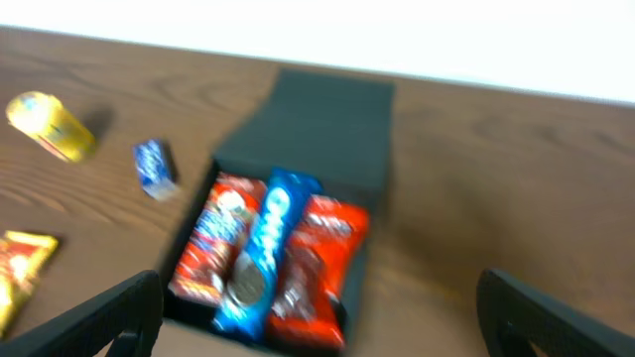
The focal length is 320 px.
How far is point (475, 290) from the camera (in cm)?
35.6
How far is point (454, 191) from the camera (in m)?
0.418
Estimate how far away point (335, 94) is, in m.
0.516
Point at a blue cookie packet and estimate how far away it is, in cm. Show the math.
Location: (155, 174)
Edges: (137, 175), (169, 165)
Apparent span = √((169 − 137)² + (175 − 165)²) = 34 px
Actual span ≈ 4.3 cm
Depth = focal length × actual span ÷ apparent span = 320 × 4.3 ÷ 34 = 40.5 cm
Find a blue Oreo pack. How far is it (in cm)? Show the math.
Location: (248, 297)
Edges: (234, 333), (299, 174)
Apparent span = √((299 − 234)² + (333 − 174)²) = 172 px
Actual span ≈ 16.8 cm
Depth = focal length × actual span ÷ apparent span = 320 × 16.8 ÷ 172 = 31.3 cm
